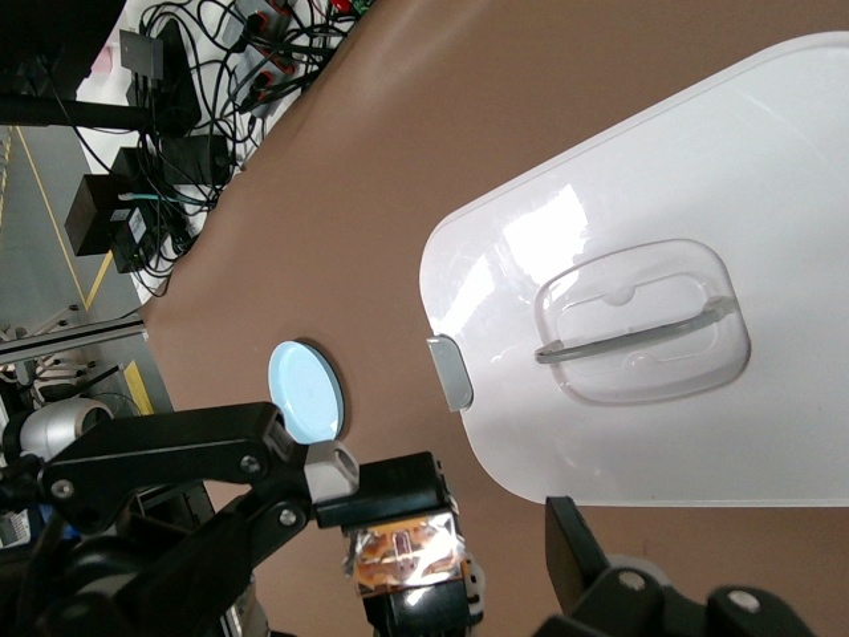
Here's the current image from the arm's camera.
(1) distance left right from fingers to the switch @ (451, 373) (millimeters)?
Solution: 33mm right
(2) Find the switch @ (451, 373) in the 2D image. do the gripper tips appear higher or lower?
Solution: lower
